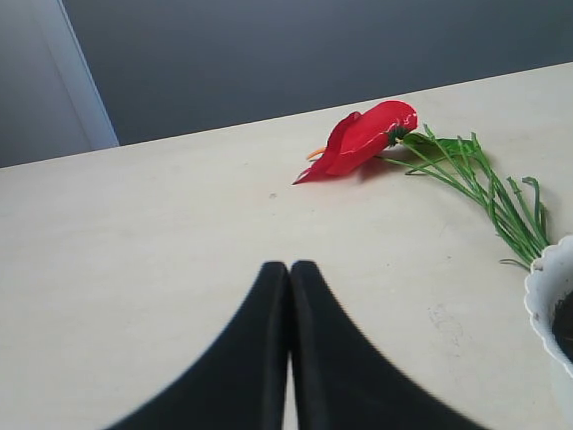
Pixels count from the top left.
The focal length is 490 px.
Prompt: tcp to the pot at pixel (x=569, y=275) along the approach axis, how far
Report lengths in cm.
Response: For the fingertips to be even with the pot, the arm must advance 15.5cm.

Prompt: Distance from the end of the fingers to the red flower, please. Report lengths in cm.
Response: From the end effector fingertips to the red flower it is 43.1cm.

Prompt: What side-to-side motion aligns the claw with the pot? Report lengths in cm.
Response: Measured left/right from the fingertips, the pot sits 17.0cm right.

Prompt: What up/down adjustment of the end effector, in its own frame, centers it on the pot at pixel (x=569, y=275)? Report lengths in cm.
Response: The gripper's vertical error to the pot at pixel (x=569, y=275), expressed in its own frame, is 9.3cm down.

